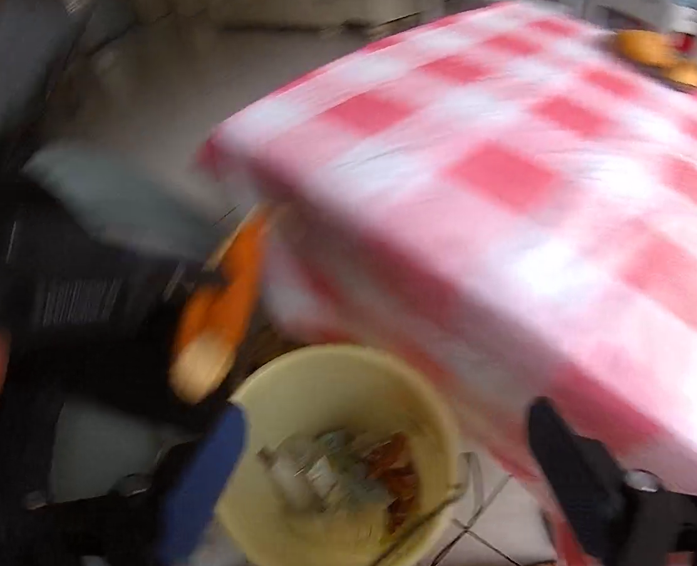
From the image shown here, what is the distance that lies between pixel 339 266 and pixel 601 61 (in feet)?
1.090

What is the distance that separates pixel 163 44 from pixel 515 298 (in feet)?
10.770

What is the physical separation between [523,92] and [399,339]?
203 mm

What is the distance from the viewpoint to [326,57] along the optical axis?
138.7 centimetres

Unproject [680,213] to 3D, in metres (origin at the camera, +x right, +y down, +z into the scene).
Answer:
(0.183, -0.043, 0.153)

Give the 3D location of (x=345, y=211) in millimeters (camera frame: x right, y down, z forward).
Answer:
(-2, -35, 189)

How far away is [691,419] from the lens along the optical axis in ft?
0.310

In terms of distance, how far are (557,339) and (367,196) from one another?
110mm

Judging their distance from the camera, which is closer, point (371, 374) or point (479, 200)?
point (479, 200)

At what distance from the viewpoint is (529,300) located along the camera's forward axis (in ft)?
0.455

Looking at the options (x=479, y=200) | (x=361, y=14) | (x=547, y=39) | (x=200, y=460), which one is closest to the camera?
(x=200, y=460)

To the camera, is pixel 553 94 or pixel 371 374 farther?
pixel 371 374

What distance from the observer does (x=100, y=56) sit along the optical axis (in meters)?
2.962

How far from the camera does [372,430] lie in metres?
0.466

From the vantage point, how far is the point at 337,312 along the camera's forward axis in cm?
33.6

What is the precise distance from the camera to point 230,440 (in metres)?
0.087

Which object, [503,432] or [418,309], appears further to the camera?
[503,432]

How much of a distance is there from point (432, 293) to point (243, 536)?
0.919ft

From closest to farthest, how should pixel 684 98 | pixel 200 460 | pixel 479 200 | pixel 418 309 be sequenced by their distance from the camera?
pixel 200 460 → pixel 479 200 → pixel 418 309 → pixel 684 98

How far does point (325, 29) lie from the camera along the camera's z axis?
152.8 cm

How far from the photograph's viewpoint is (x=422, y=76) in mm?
264

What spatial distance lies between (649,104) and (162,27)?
13.809ft

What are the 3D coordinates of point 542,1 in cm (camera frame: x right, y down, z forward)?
(66.0, -103.8, 98.4)
